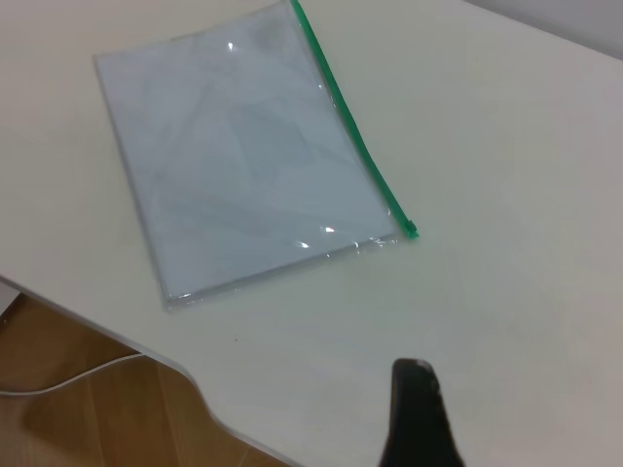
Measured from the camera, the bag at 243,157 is 0.580 m away.
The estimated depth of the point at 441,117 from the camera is 0.630 m.
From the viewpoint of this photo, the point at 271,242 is 0.533 m away.
